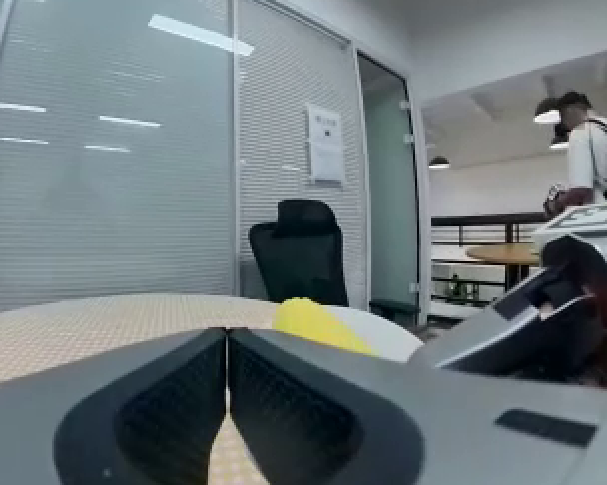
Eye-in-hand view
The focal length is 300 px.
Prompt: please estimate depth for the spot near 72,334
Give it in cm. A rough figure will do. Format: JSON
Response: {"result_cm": 56}

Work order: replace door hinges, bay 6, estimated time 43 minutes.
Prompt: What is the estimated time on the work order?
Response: 43 minutes

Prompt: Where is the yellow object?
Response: It is on the round table, just beyond the gripper's jaws.

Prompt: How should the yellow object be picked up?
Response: Line the jaws up on either side of it and close them gently so it isn't crushed or knocked away.

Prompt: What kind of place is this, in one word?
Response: Office

